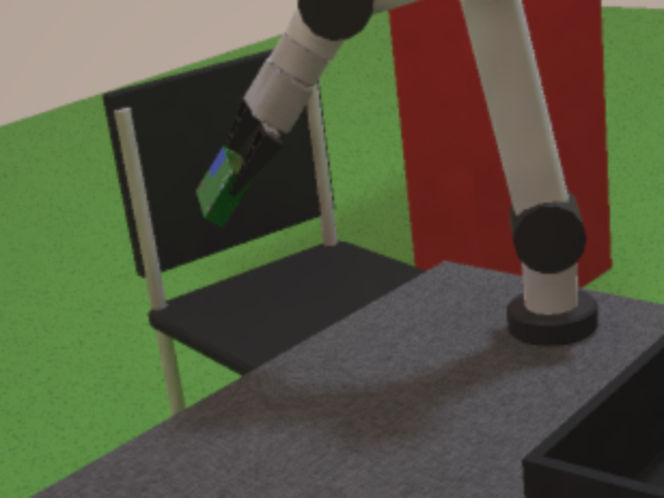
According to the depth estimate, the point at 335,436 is 1.49 m from the camera.
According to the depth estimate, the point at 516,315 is 1.66 m from the camera.
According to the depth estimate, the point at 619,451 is 1.29 m from the camera.
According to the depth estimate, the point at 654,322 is 1.67 m from the camera.
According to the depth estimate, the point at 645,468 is 1.34 m from the camera.
